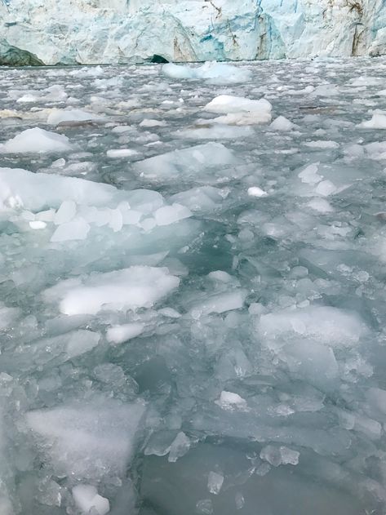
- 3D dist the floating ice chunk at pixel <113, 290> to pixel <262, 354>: 1.12m
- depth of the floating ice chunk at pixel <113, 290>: 4.49m
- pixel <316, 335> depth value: 4.08m
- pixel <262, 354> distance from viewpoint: 3.96m
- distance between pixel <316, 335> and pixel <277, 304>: 0.38m
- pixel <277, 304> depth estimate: 4.37m
